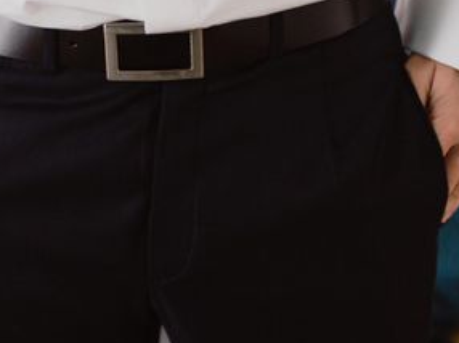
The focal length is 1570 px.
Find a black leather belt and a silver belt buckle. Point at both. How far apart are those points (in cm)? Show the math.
Black leather belt: at (156, 50), depth ≈ 104.3 cm
Silver belt buckle: at (156, 72), depth ≈ 104.2 cm
Difference in the image plane ≈ 1.5 cm
Depth difference = 104.3 − 104.2 = 0.1 cm
Total distance = √(difference in the image plane² + depth difference²) = √(1.5² + 0.1²) = 1.5 cm
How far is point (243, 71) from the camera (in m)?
1.057
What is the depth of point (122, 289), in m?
1.062
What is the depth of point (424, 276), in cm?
110.5
